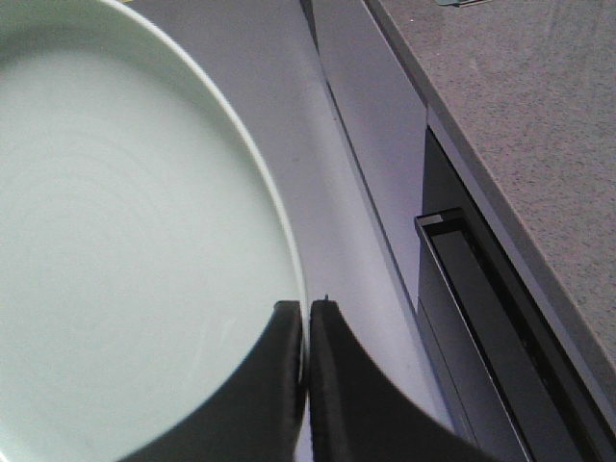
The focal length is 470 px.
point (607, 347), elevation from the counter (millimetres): 0
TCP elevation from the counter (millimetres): 292
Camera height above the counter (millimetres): 399
